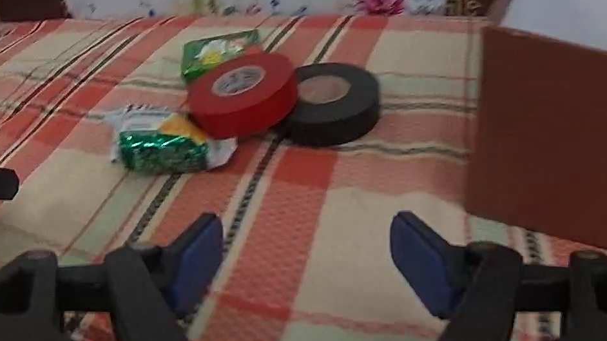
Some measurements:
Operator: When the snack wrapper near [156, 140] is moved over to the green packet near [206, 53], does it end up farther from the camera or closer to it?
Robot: Farther
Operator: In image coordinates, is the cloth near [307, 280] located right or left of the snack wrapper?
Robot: Right
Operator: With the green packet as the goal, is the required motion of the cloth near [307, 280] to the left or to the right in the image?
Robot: Left
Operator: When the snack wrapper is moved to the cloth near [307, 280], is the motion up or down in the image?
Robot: Down
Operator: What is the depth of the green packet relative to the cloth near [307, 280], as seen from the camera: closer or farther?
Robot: Farther
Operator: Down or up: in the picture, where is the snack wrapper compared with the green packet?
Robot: Down
